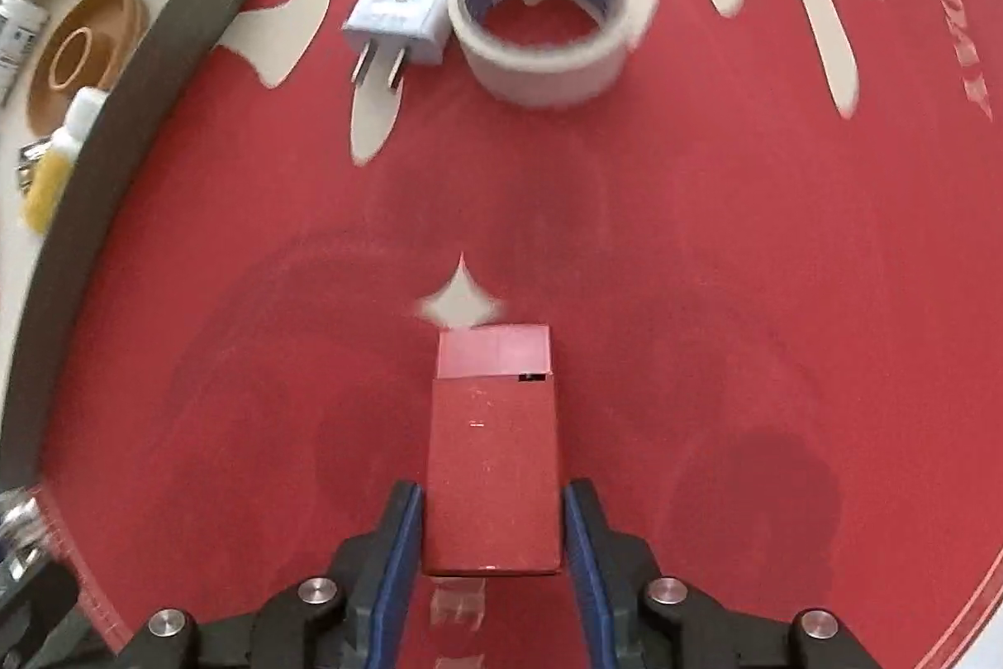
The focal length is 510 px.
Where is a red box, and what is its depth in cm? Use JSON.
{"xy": [492, 468], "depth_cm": 12.2}
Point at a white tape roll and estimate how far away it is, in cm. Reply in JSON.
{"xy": [541, 17], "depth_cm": 15.3}
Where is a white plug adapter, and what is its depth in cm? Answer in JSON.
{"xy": [401, 8], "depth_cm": 14.4}
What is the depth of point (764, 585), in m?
0.167
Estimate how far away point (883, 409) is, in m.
0.154
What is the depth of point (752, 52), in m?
0.145
